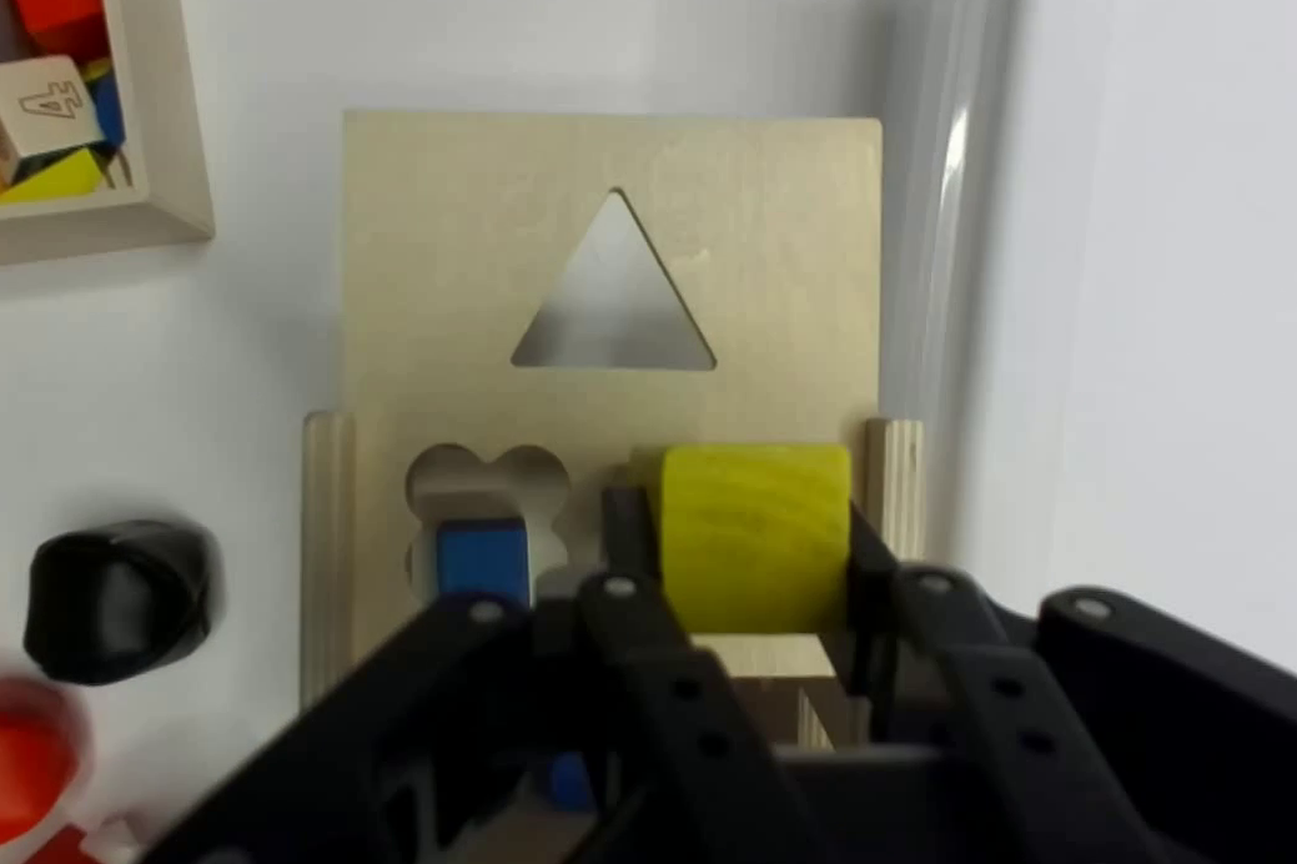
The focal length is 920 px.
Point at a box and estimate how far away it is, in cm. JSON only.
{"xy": [448, 280], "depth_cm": 21.2}
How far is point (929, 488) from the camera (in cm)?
23.9
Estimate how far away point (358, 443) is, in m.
0.21
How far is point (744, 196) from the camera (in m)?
0.22
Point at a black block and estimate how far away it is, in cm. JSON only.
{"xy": [120, 599], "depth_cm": 29.6}
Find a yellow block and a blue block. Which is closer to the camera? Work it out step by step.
Yellow block: at (755, 540), depth ≈ 14.8 cm
Blue block: at (482, 561), depth ≈ 30.2 cm
Depths: 14.8 < 30.2
Closer to the camera: yellow block
